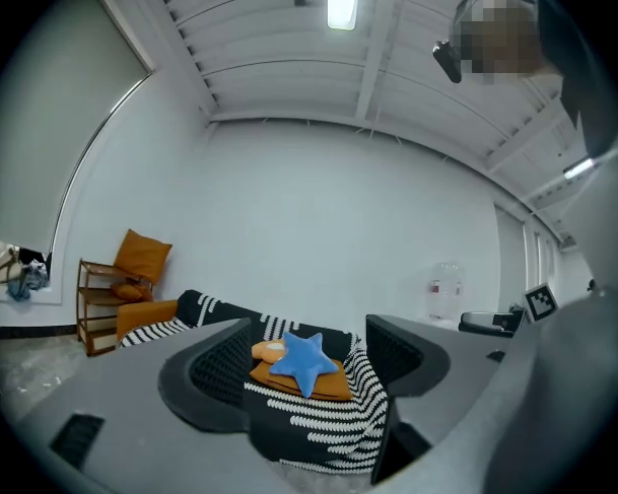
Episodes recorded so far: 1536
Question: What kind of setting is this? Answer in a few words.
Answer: Indoor room with white walls

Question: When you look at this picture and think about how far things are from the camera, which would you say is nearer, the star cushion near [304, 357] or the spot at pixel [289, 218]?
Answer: the star cushion near [304, 357]

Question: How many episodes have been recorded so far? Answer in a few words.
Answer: 1536 episodes

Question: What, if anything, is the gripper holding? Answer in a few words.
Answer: Nothing, its jaws are open

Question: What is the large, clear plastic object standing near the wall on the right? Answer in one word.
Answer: Bottle

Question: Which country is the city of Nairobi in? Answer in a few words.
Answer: Kenya

